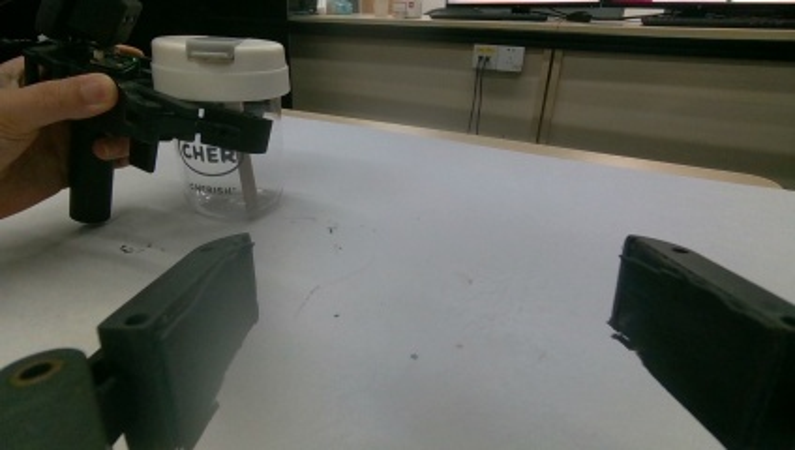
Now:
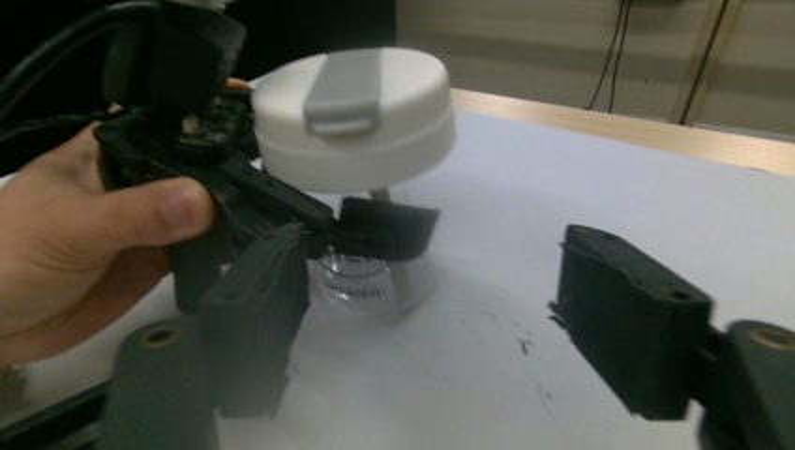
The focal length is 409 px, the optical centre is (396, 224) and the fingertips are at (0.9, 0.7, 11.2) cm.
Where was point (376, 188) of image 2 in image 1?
[230, 102]
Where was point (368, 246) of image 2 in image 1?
[223, 134]
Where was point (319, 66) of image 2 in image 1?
[202, 37]
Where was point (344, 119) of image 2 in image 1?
[211, 50]
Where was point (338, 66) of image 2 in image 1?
[215, 37]
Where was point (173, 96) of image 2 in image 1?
[88, 30]
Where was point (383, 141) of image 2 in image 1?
[236, 70]
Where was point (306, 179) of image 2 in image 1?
[183, 88]
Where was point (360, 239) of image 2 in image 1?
[217, 127]
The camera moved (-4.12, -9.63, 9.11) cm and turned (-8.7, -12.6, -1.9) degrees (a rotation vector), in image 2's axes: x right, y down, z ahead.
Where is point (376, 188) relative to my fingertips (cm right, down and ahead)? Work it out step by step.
Same point in image 1: (230, 102)
Lens distortion: small
With the camera's turn undone = (230, 102) rotated by (8.7, 12.6, 1.9) degrees = (326, 36)
Disparity in y = 36 - 188 = -152 px
Pixels from centre = 36 - 224 = -188 px
Depth = (focal length * move down - pixels from centre * move ahead) / disparity = (409 * (-9.63) - (-188) * 9.11) / (-152) = (-3938.67 - (-1712.68)) / (-152) = -2225.99 / (-152) = 14.6 cm
Right of the camera = (x - centre x) * depth / focal length = (376 - 396) * 14.6 / 409 = -0.7 cm
Down from the camera = (y - centre y) * depth / focal length = (188 - 224) * 14.6 / 409 = -1.3 cm
From the fingertips = (right, down, depth) - fingertips = (-0.7, -1.3, 14.6) - (0.9, 0.7, 11.2) = (-1.6, -2.0, 3.4) cm
Between the fingers? no
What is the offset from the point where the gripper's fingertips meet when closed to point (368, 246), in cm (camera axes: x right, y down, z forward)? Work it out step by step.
Same point in image 1: (223, 134)
Lens distortion: small
With the camera's turn undone = (223, 134) rotated by (8.7, 12.6, 1.9) degrees = (320, 70)
Disparity in y = 70 - 246 = -176 px
Pixels from centre = 70 - 224 = -154 px
Depth = (focal length * move down - pixels from centre * move ahead) / disparity = (409 * (-9.63) - (-154) * 9.11) / (-176) = (-3938.67 - (-1402.94)) / (-176) = -2535.73 / (-176) = 14.4 cm
Right of the camera = (x - centre x) * depth / focal length = (368 - 396) * 14.4 / 409 = -1.0 cm
Down from the camera = (y - centre y) * depth / focal length = (246 - 224) * 14.4 / 409 = 0.8 cm
From the fingertips = (right, down, depth) - fingertips = (-1.0, 0.8, 14.4) - (0.9, 0.7, 11.2) = (-1.9, 0.1, 3.2) cm
Between the fingers? no
